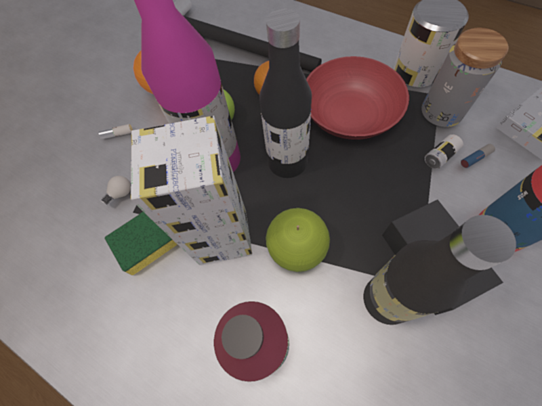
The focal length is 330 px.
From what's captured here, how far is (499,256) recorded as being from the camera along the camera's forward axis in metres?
0.189

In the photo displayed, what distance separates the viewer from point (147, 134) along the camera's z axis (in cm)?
27.7

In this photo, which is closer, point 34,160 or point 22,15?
point 34,160

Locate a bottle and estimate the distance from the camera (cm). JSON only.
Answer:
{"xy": [285, 97], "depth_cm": 34.4}

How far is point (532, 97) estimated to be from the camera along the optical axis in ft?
1.590

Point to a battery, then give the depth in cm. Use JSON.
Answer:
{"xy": [477, 155], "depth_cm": 46.5}

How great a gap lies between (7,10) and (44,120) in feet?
1.160

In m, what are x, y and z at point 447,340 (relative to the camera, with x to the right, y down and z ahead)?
(0.205, 0.160, 0.381)

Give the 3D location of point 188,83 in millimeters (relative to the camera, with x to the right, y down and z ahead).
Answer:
(-82, -118, 322)

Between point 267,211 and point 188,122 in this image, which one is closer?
point 188,122

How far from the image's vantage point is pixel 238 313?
0.277 m

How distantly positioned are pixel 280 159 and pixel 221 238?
0.143 m

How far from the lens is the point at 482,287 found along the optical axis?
0.354 m

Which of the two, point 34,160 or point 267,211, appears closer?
point 267,211

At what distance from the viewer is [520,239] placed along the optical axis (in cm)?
37.9

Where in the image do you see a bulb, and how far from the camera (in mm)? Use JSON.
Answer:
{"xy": [116, 189], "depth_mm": 465}

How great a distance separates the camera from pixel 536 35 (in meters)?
1.654

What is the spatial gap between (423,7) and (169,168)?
43.5 centimetres

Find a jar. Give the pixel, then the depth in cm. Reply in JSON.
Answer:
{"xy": [464, 76], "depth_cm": 41.4}

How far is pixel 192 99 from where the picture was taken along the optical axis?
34.1 centimetres

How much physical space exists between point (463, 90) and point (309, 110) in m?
0.219
